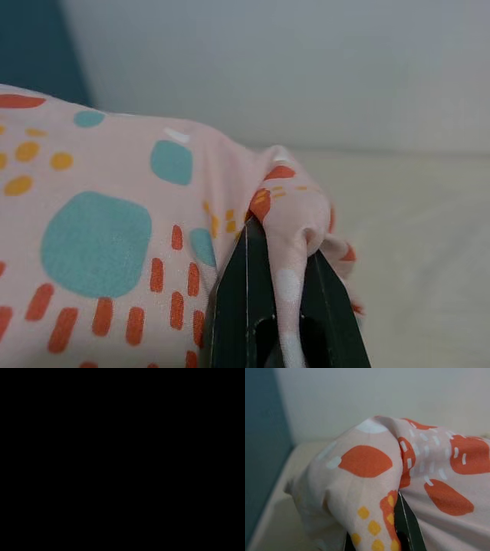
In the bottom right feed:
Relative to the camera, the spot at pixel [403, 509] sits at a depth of 7.5 cm.
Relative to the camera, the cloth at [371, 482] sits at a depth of 7.0 cm.
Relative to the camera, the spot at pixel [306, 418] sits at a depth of 82.5 cm.
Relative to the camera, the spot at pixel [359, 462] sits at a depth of 7.7 cm.
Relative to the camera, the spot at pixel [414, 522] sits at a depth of 7.2 cm.
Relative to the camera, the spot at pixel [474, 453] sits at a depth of 12.5 cm.
